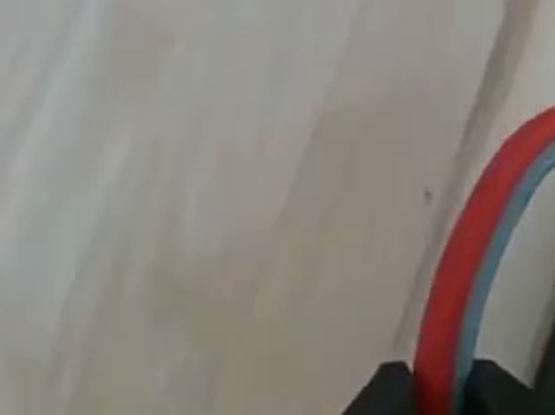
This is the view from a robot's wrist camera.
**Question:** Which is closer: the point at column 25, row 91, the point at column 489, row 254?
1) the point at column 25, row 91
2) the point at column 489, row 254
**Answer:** 2)

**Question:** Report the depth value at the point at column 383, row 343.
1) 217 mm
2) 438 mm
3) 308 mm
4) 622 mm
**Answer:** 1)

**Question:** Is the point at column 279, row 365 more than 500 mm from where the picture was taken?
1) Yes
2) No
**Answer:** 2)

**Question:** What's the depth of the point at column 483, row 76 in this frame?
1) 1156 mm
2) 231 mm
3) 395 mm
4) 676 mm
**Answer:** 2)

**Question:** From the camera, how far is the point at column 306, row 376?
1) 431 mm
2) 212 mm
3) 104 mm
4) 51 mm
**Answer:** 2)

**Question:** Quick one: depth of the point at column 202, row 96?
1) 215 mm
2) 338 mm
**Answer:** 1)

